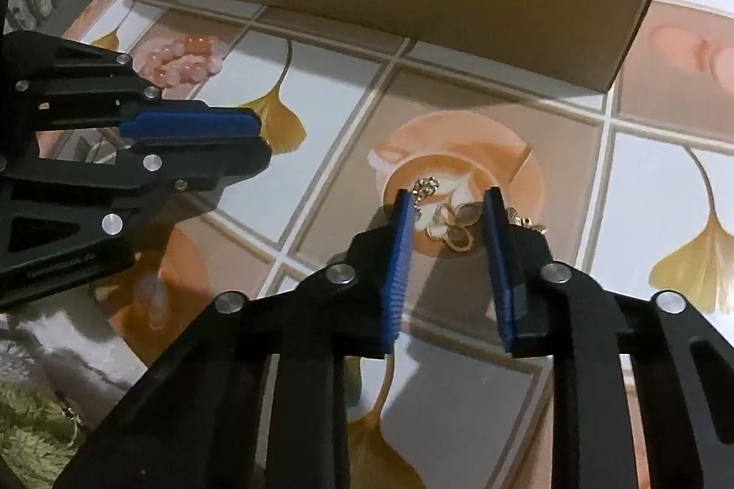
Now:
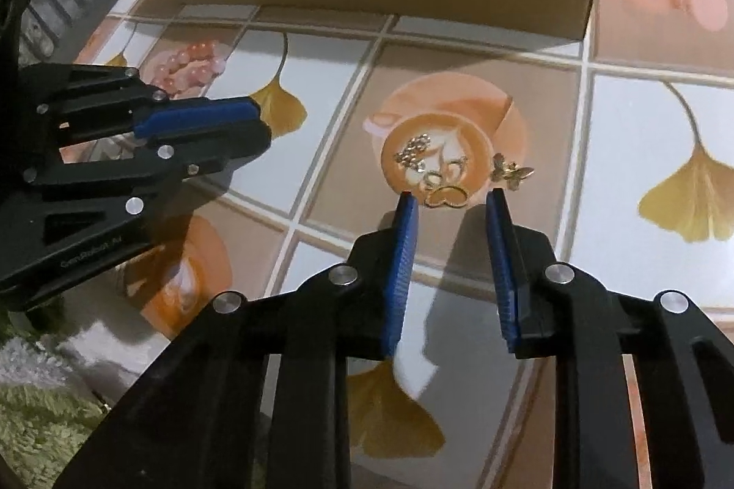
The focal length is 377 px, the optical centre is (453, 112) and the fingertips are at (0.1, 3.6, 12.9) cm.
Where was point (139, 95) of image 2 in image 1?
[130, 87]
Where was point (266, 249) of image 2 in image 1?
[250, 278]
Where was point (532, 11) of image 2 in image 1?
[560, 55]
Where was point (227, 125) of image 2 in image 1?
[223, 140]
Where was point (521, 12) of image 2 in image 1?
[548, 55]
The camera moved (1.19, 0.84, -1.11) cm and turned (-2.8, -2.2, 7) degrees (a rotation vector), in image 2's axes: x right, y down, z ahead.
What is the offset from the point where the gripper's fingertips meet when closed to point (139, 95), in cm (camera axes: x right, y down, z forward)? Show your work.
Match in image 1: (130, 87)
Lens distortion: too large to triangulate
Depth ≈ 12.1 cm
Right of the camera ≈ -13.6 cm
Down from the camera ≈ -0.8 cm
From the fingertips = (right, down, depth) - fingertips = (-13.6, -0.8, 12.1) - (0.1, 3.6, 12.9) = (-13.7, -4.4, -0.8) cm
Between the fingers? no
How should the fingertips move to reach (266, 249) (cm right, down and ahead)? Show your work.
Match in image 1: (250, 278)
Lens distortion: too large to triangulate
Depth ≈ 12.8 cm
Right of the camera ≈ -7.4 cm
Down from the camera ≈ 5.4 cm
From the fingertips = (right, down, depth) - fingertips = (-7.4, 5.4, 12.8) - (0.1, 3.6, 12.9) = (-7.5, 1.8, -0.1) cm
Between the fingers? no
